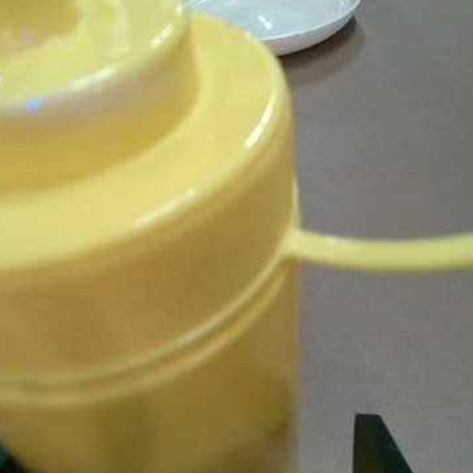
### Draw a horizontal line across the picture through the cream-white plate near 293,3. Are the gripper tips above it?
no

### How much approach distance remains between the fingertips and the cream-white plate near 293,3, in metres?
0.349

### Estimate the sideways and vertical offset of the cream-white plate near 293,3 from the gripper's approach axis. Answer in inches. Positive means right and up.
+2.5, +9.6

